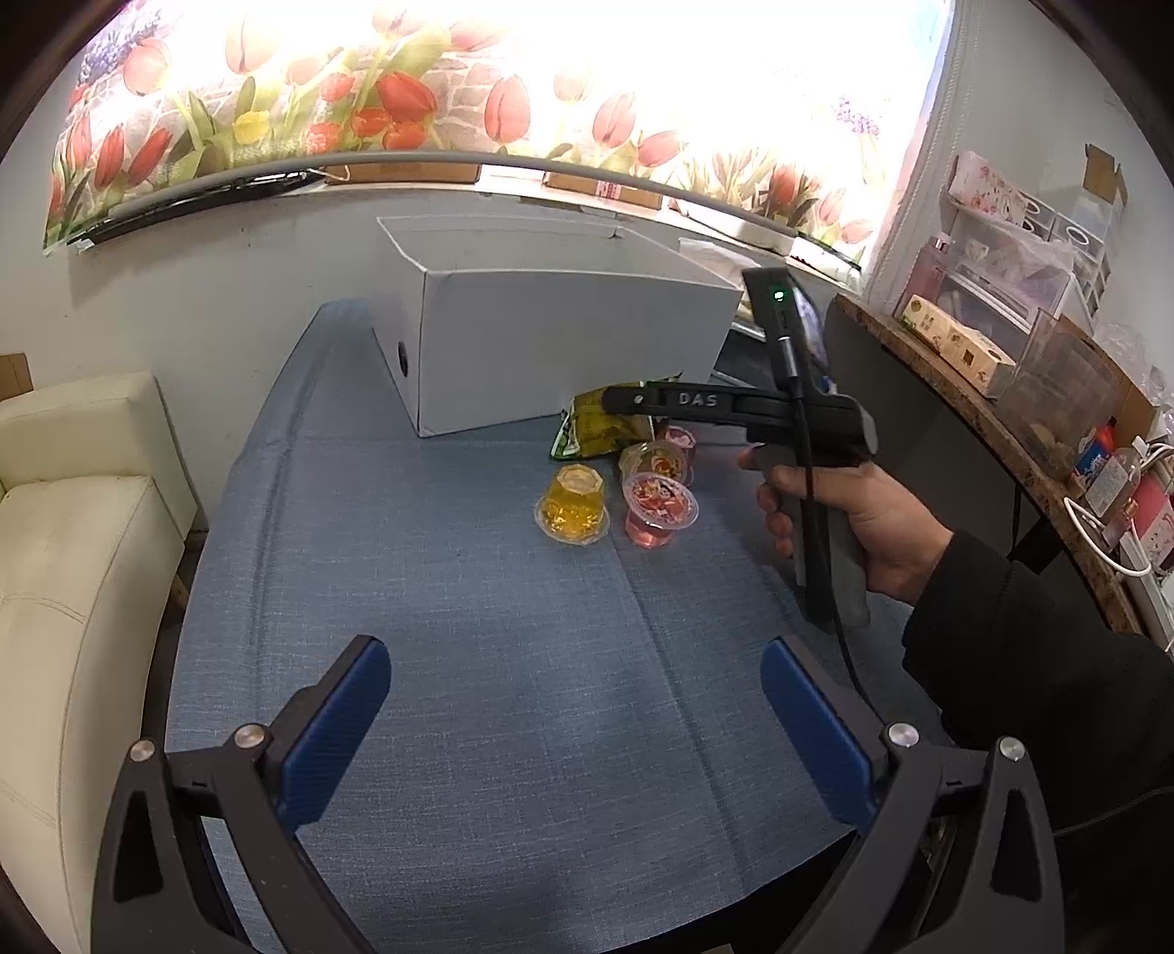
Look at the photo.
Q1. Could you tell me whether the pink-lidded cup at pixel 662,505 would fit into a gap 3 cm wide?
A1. No.

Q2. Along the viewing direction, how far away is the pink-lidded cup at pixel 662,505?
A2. Depth: 27 cm.

